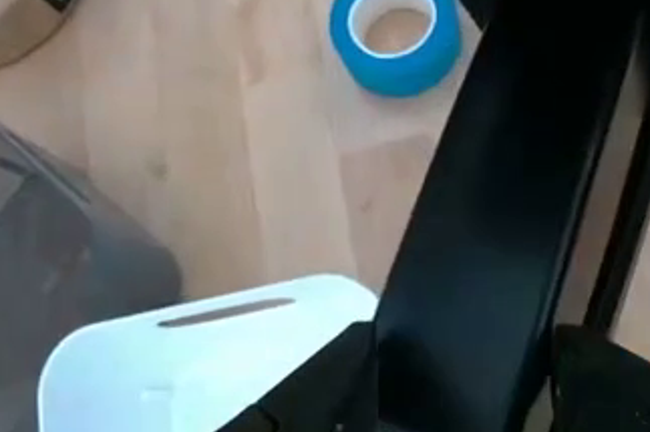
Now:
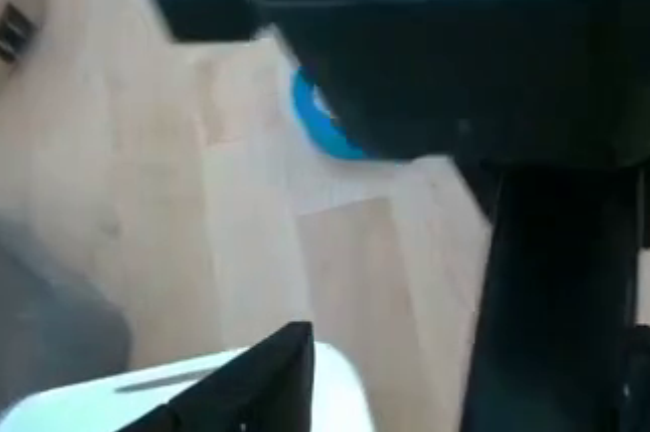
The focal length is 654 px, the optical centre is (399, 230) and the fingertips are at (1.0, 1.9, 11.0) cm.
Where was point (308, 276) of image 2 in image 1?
[350, 213]
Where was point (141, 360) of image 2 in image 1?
[188, 296]
